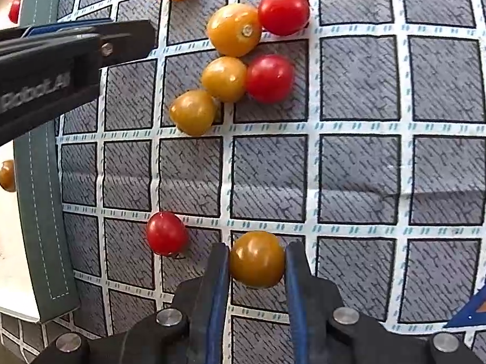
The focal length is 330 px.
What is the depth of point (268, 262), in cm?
11.4
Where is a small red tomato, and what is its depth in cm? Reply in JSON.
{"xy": [282, 12], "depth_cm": 12.6}
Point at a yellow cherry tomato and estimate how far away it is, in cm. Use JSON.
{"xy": [258, 253], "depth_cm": 11.5}
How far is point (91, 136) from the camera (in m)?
0.178
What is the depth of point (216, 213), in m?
0.153
